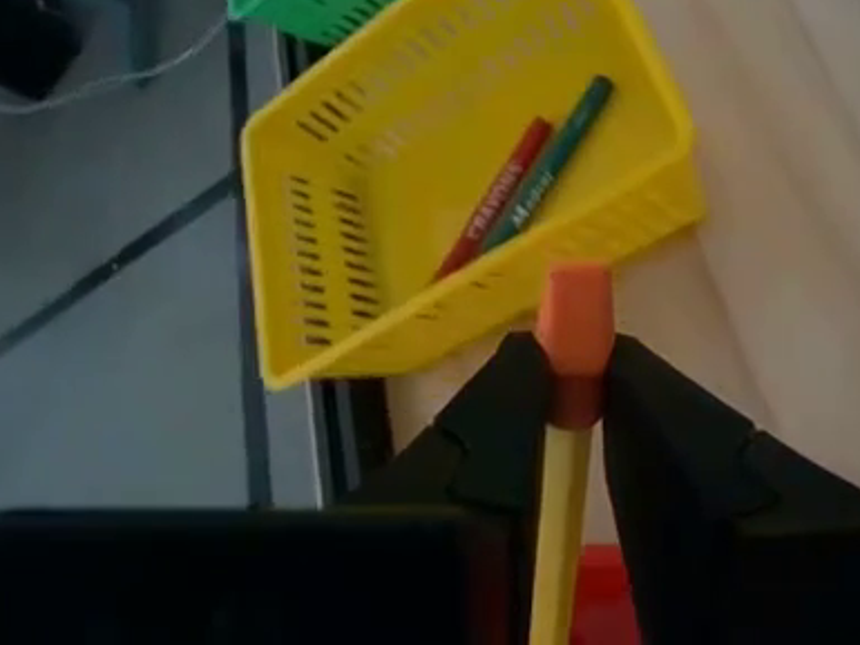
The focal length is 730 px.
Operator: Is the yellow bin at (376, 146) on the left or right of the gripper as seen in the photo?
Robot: left
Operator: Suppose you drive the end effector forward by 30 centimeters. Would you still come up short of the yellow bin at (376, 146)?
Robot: no
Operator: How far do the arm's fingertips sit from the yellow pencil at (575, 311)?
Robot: 14 millimeters
